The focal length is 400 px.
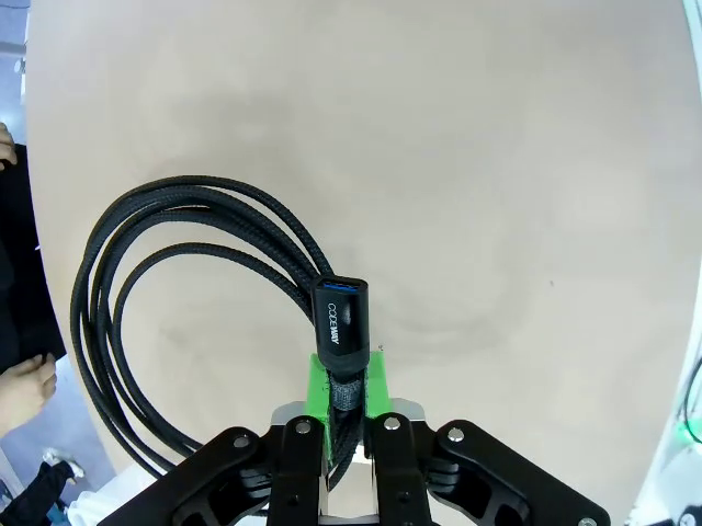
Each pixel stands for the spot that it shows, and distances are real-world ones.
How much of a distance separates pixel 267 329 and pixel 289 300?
0.03m

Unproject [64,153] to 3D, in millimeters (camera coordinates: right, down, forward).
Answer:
(-260, -105, 284)

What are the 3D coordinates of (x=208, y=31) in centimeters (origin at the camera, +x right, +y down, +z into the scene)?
(-10.3, -17.4, 24.1)

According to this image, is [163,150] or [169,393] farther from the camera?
[169,393]

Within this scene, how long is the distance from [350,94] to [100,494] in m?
0.40

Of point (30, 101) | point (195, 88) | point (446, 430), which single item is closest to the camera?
point (446, 430)

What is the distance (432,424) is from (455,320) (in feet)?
0.30

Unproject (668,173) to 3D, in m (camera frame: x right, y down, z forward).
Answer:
(0.231, -0.069, 0.216)

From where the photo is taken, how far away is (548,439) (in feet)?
0.93

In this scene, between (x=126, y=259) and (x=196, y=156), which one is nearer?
(x=196, y=156)

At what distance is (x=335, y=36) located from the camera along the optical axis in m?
0.23

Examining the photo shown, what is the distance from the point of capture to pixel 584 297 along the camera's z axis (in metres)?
0.25

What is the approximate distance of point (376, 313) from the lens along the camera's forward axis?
27.6 centimetres

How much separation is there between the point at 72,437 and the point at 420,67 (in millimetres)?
2441

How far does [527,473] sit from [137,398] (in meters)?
0.17

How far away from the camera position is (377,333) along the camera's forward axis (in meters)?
0.28

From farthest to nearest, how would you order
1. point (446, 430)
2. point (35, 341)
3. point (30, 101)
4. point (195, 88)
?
point (35, 341) > point (30, 101) > point (195, 88) > point (446, 430)

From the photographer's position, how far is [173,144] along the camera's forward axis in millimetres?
267

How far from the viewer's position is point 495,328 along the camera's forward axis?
26.5cm

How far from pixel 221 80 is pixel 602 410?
39.3 centimetres

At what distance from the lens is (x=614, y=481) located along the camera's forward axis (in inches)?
11.21

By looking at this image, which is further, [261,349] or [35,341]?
[35,341]

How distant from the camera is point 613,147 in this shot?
22.0 cm
